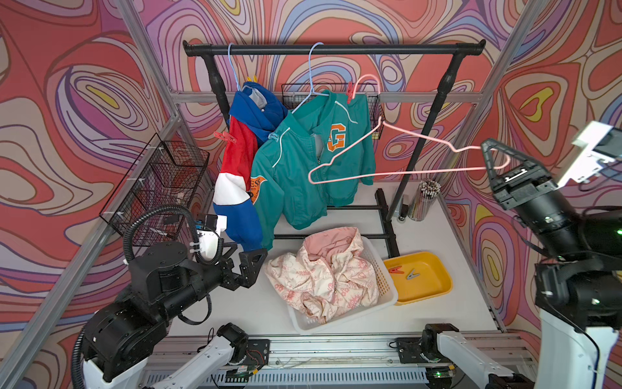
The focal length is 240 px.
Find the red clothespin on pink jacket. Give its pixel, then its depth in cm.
(396, 269), 91.8 cm
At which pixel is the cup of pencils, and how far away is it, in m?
(428, 190), 0.949 m
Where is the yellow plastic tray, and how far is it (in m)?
(414, 277), 0.907 m
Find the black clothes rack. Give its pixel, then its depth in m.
(389, 214), 0.994 m
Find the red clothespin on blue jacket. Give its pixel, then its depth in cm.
(229, 137), 54.8 cm
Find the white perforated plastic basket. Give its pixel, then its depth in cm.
(387, 297), 79.7 cm
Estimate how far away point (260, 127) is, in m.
0.638
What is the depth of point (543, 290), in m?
0.332
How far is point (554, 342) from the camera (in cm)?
33.7
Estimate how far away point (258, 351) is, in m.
0.746
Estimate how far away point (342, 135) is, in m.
0.741
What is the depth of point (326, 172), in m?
0.817
